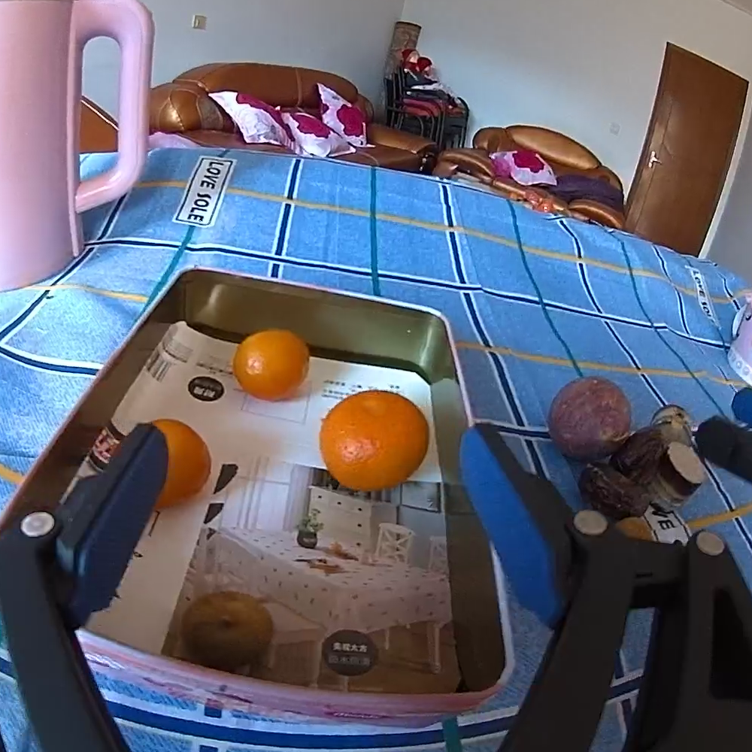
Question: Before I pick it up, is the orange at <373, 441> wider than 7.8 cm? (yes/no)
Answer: No.

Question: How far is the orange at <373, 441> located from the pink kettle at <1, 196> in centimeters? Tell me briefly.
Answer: About 27.3 cm.

